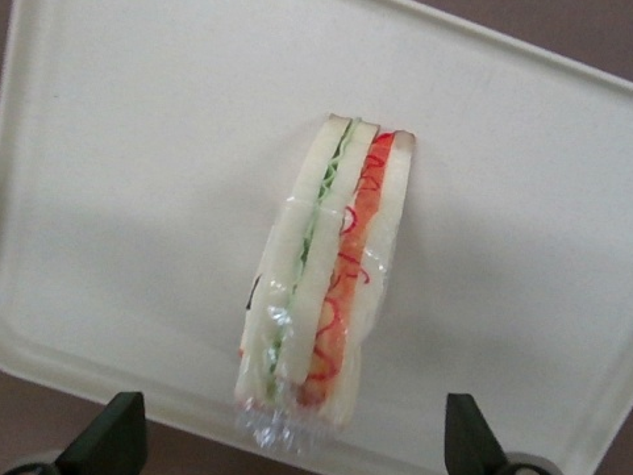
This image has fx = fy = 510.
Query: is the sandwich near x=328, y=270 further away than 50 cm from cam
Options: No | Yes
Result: No
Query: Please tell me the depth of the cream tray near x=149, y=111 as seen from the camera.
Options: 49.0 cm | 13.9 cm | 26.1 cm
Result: 26.1 cm
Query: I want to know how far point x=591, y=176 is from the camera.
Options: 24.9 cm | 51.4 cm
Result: 24.9 cm
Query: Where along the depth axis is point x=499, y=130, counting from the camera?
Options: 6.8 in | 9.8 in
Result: 9.8 in
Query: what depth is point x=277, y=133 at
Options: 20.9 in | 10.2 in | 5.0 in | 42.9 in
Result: 10.2 in
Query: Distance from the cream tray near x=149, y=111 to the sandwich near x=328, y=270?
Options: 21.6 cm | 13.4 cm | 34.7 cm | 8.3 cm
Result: 13.4 cm
